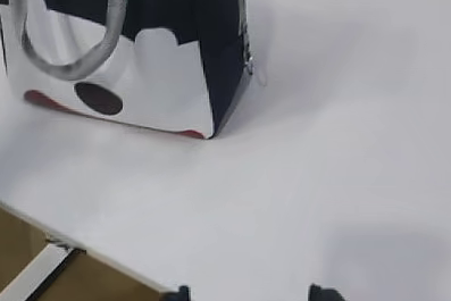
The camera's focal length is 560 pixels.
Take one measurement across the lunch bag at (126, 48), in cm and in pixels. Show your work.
True size ≈ 25.9 cm
Edge pixels: (2, 48), (251, 48)
Apparent size = 251 - 2 = 249 px
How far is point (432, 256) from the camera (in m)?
0.507
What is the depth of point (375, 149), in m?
0.588
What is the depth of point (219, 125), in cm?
59.3
